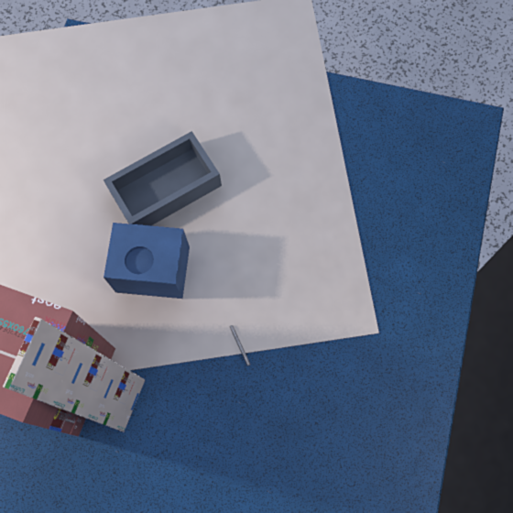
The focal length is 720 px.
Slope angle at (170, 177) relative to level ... 0 deg
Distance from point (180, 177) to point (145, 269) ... 5.5 inches
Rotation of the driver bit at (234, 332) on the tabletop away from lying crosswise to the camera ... 65 deg
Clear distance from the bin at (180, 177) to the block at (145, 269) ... 0.4 inches
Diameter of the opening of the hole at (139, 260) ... 1.2 inches
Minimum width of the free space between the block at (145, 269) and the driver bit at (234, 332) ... 2.5 inches
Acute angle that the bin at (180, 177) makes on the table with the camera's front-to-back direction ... 63 deg
